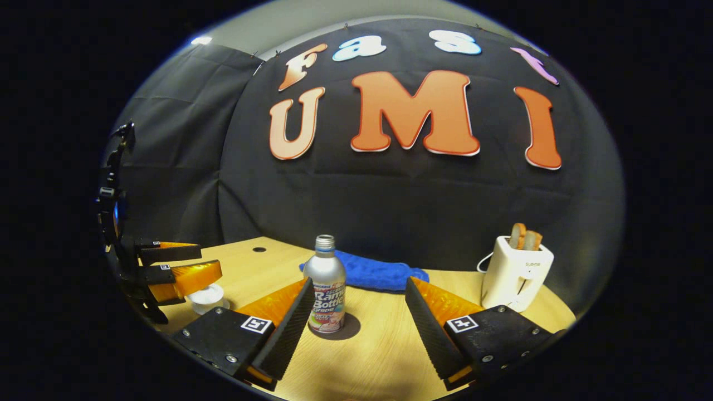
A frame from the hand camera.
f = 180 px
**Which one is less deep in the scene, pixel (234,238) or the dark round coaster at (348,330)? Reply in plain English.**
It looks like the dark round coaster at (348,330) is nearer.

**What's the as-the-crow-flies distance from the dark round coaster at (348,330) to the blue folded towel at (367,272)? Reply in plain English.**
approx 192 millimetres

**How far is the blue folded towel at (367,272) from where the picture was taken? Reply in plain English.**
The blue folded towel at (367,272) sits about 416 millimetres away.

**How far back from the lens is pixel (340,126)? Reply in plain English.**
Pixel (340,126) sits about 492 millimetres away.

**How distant is pixel (340,126) from pixel (240,235)? Reply in plain English.**
728 millimetres or so.

**What depth would a depth sensor at the camera report for pixel (488,133)? Reply in plain English.**
329 millimetres or so.

**Pixel (240,235) — depth? Reply in plain English.**
Close to 732 millimetres.

